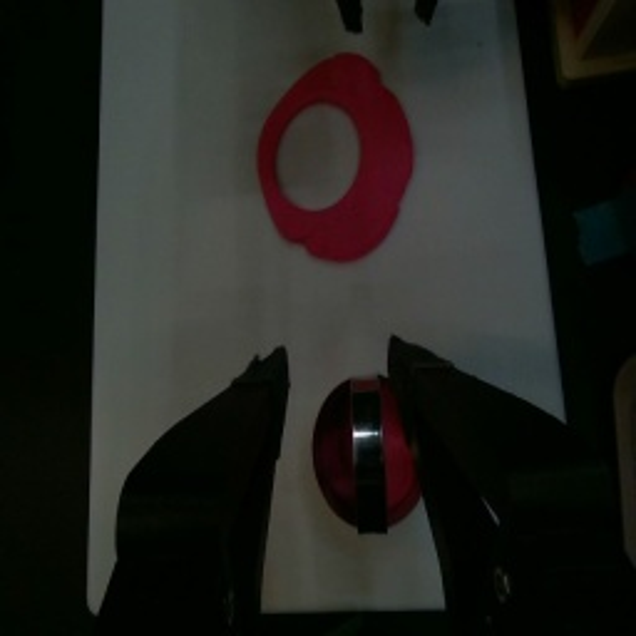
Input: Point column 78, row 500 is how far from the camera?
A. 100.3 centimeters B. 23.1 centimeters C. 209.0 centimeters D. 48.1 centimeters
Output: B.
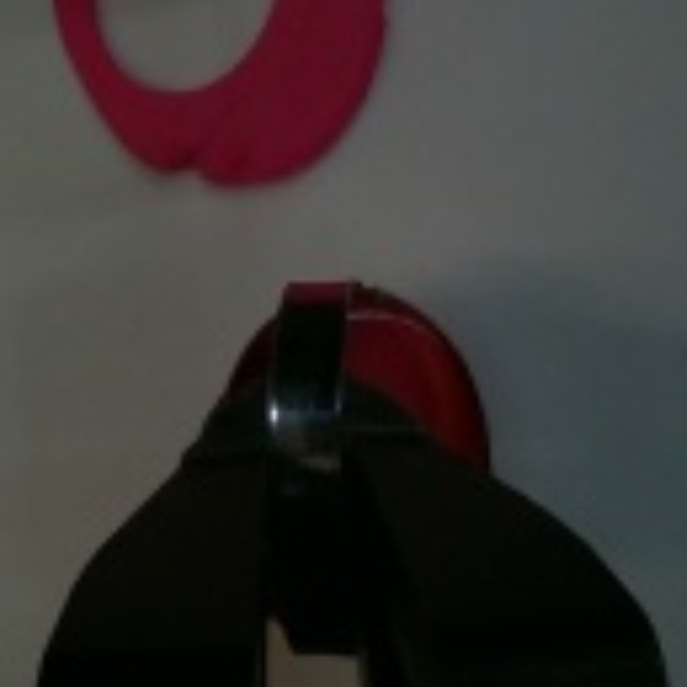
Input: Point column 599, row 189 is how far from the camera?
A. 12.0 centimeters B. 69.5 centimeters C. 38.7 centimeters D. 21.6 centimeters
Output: D.
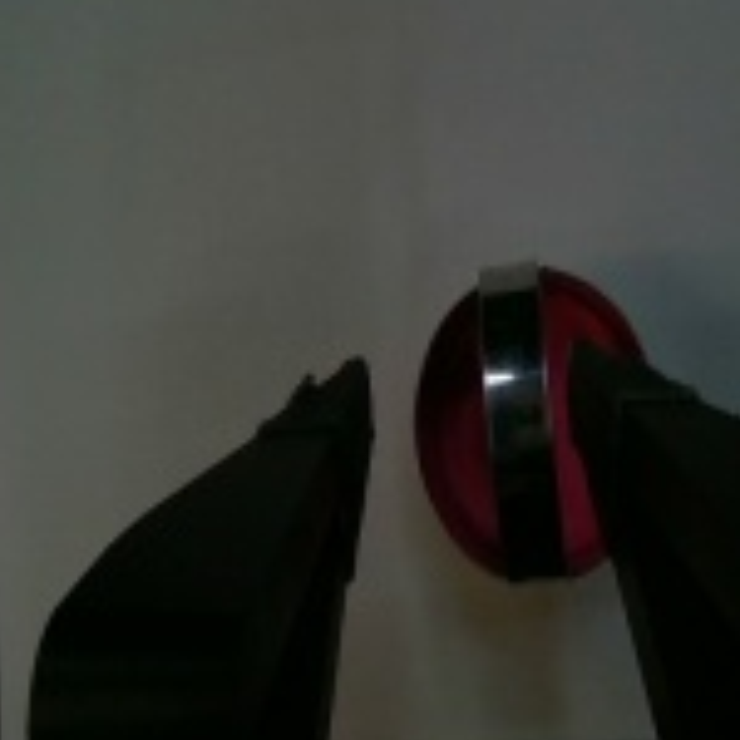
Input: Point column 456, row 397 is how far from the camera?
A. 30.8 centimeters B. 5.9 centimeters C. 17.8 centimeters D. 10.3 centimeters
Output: C.
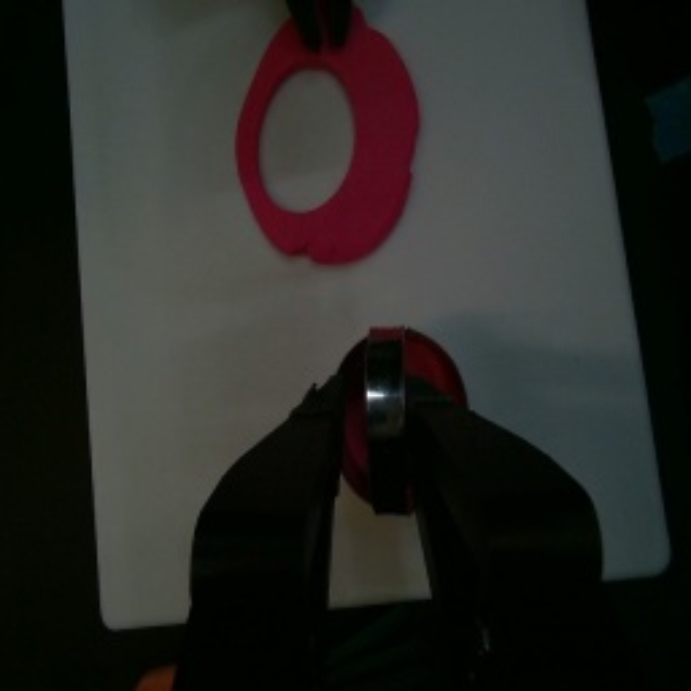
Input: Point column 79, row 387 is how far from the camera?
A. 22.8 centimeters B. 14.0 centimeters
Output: A.
